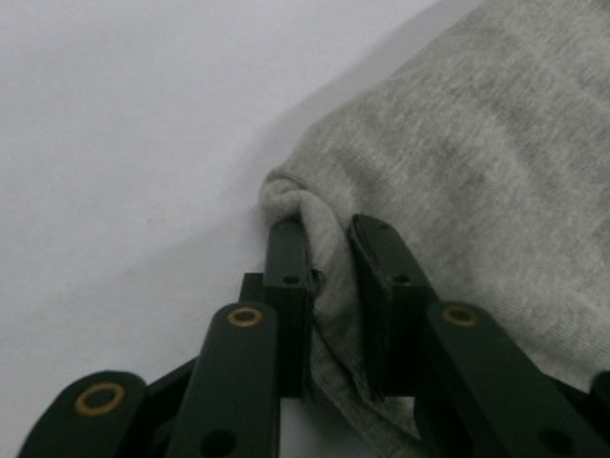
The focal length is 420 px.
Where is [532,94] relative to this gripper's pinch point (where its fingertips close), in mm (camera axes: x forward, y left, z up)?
(8, -61, 46)

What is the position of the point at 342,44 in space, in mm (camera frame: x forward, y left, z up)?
(148, -13, 66)

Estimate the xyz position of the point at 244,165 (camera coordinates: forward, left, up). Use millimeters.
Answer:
(121, 18, 19)

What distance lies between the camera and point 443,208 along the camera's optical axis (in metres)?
0.101

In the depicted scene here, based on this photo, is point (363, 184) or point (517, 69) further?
point (517, 69)

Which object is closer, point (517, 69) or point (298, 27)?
point (517, 69)

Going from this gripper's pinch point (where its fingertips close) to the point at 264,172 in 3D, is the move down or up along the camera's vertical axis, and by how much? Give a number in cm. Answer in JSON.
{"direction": "up", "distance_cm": 2.3}

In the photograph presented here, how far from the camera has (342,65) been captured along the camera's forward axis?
14.4 centimetres

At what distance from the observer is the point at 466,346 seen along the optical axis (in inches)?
2.46

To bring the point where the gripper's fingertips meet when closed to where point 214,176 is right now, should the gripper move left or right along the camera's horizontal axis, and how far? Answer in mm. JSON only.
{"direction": "left", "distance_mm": 30}

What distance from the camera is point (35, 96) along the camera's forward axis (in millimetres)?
110

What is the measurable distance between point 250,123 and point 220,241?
39mm

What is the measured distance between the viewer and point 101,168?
0.109 metres

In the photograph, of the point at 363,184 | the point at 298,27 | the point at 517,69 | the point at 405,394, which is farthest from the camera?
the point at 298,27

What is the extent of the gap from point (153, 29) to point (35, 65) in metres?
0.036

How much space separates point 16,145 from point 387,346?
0.105 metres

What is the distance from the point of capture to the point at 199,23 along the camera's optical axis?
0.440ft

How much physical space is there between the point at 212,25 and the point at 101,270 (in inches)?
3.43

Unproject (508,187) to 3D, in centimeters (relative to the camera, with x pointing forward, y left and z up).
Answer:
(10.4, -5.0, 1.0)

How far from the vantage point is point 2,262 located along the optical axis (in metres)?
0.095

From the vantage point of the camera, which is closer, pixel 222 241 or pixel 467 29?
pixel 222 241

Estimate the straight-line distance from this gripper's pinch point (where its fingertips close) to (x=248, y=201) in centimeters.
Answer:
2.5

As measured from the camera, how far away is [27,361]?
0.089 m

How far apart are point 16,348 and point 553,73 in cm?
16.4

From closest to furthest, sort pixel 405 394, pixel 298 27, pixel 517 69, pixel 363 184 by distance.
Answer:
pixel 405 394 < pixel 363 184 < pixel 517 69 < pixel 298 27

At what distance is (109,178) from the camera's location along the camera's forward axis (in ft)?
0.356

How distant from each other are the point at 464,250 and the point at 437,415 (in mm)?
46
